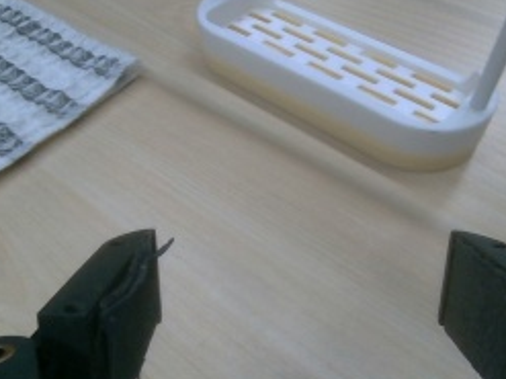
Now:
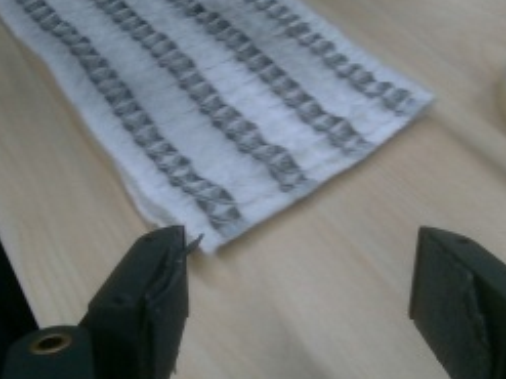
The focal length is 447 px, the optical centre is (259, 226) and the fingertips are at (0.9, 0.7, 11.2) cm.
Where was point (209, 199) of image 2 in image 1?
out of view
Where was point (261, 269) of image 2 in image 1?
out of view
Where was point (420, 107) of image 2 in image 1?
[124, 68]
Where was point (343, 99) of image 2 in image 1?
[64, 76]
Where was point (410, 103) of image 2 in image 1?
[117, 67]
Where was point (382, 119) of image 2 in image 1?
[92, 84]
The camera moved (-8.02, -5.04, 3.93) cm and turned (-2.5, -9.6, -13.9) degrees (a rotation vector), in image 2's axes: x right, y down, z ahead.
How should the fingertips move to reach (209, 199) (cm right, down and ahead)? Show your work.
Same point in image 1: out of view, so can't triangulate
Depth ≈ 17.4 cm
Right of the camera = (x - centre x) · depth / focal length = (209 - 259) · 17.4 / 447 = -1.9 cm
Down from the camera = (y - centre y) · depth / focal length = (199 - 226) · 17.4 / 447 = -1.1 cm
From the fingertips = (right, down, depth) - fingertips = (-1.9, -1.1, 17.4) - (0.9, 0.7, 11.2) = (-2.8, -1.8, 6.2) cm
Between the fingers? no
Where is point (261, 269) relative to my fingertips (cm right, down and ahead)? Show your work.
Same point in image 1: out of view, so can't triangulate
Depth ≈ 16.4 cm
Right of the camera = (x - centre x) · depth / focal length = (261 - 259) · 16.4 / 447 = 0.1 cm
Down from the camera = (y - centre y) · depth / focal length = (269 - 226) · 16.4 / 447 = 1.6 cm
From the fingertips = (right, down, depth) - fingertips = (0.1, 1.6, 16.4) - (0.9, 0.7, 11.2) = (-0.8, 0.9, 5.2) cm
Between the fingers? no
